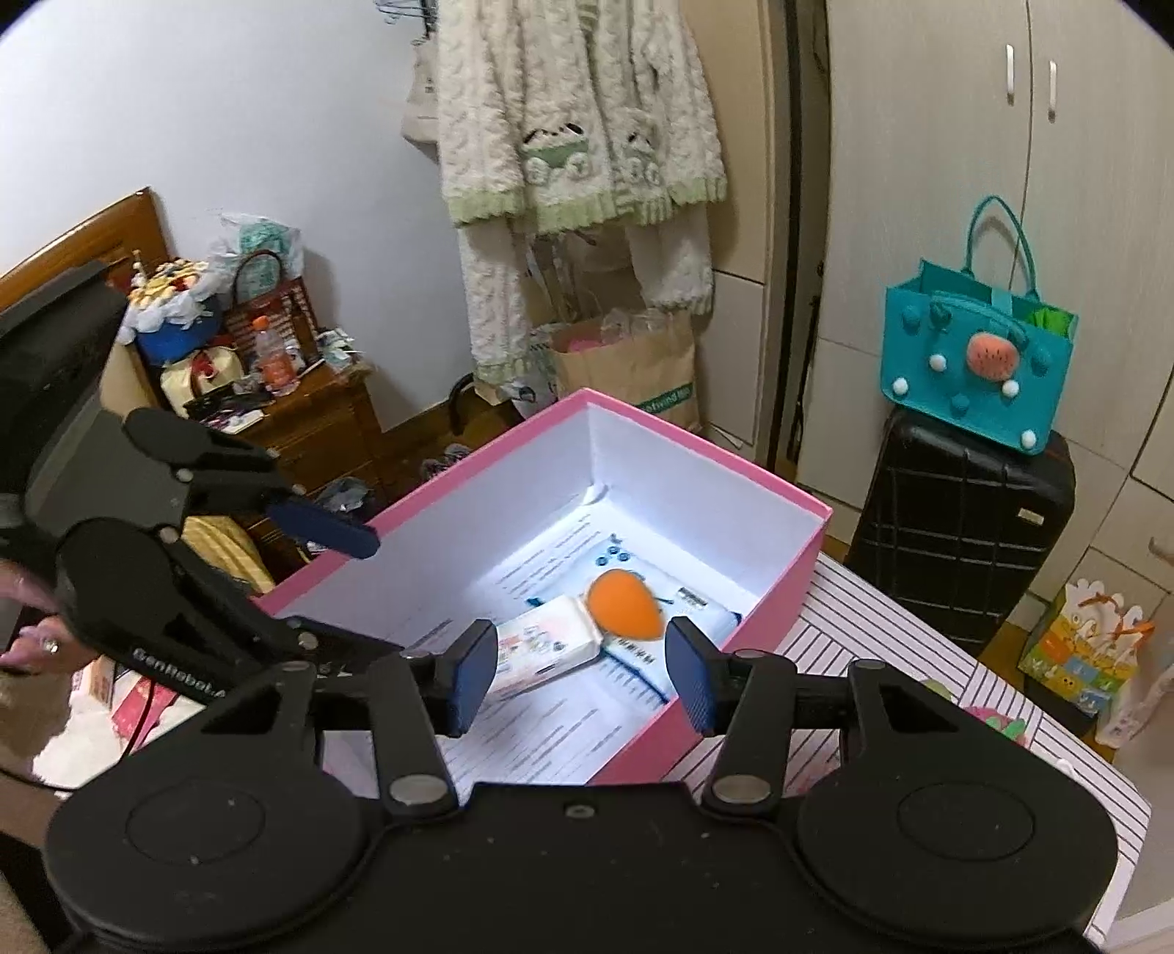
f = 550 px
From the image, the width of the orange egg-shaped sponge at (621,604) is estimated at 3.7 cm.
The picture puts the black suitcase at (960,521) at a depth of 70.6 cm.
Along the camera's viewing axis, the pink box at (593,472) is 44.0 cm out.
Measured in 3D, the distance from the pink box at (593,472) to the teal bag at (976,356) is 56.1 cm.
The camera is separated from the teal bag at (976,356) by 56.7 cm.
